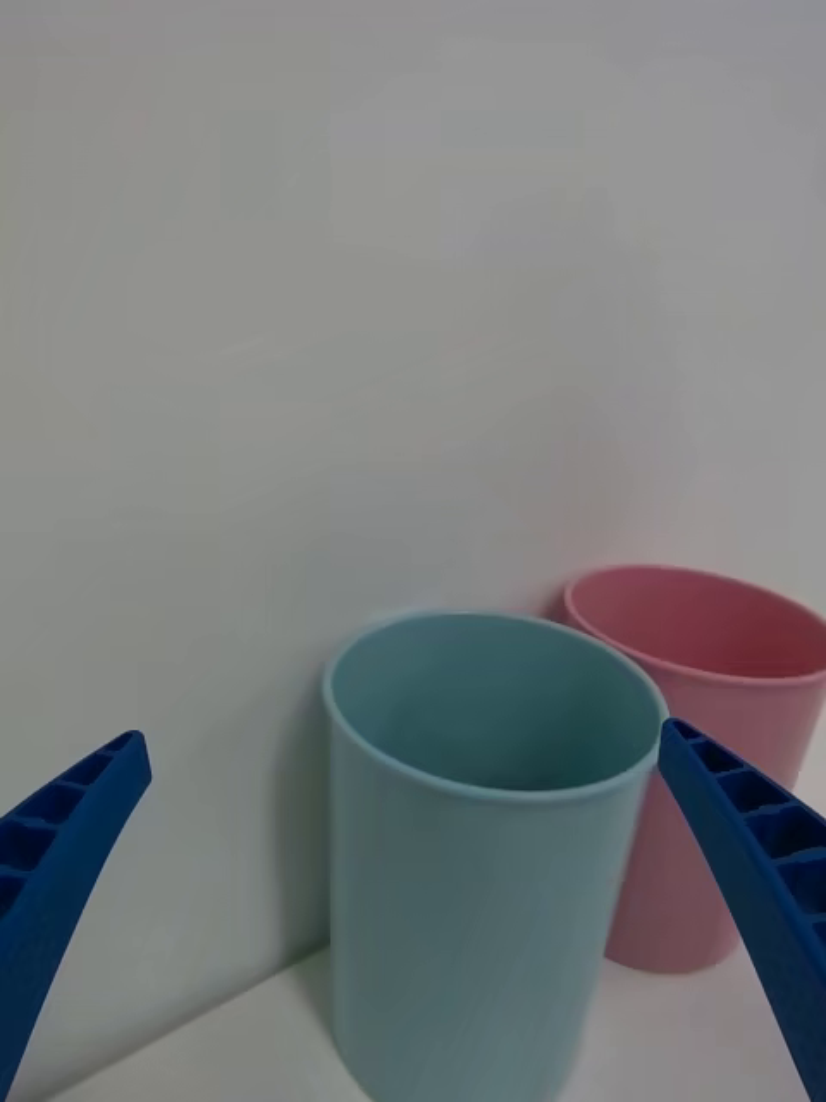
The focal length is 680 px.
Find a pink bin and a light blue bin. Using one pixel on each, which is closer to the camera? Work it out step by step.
Pink bin: pixel (721, 691), depth: about 35.1 cm
Light blue bin: pixel (463, 930), depth: about 29.2 cm
Comparison: 29.2 < 35.1
Closer to the camera: light blue bin
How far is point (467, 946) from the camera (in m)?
0.30
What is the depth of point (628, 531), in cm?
49.7
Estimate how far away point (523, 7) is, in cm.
32.7
